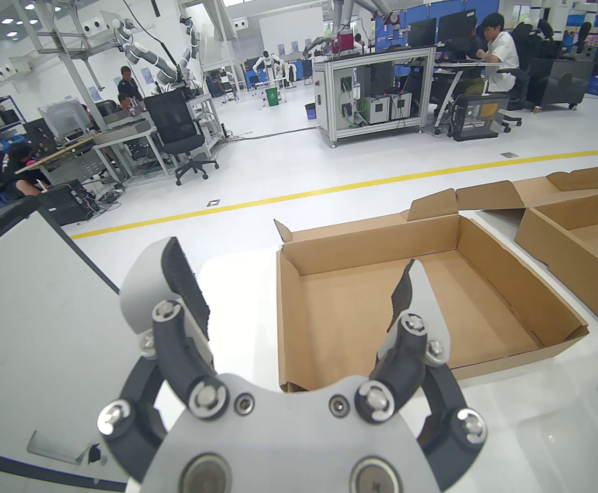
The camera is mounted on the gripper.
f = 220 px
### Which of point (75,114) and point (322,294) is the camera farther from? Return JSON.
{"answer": "point (75,114)"}

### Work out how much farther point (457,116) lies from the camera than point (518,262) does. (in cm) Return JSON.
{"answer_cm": 215}

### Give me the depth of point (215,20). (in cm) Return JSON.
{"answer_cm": 468}

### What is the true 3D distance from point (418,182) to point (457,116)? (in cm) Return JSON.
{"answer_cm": 127}

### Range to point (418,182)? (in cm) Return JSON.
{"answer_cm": 197}

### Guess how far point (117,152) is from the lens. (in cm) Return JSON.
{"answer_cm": 331}

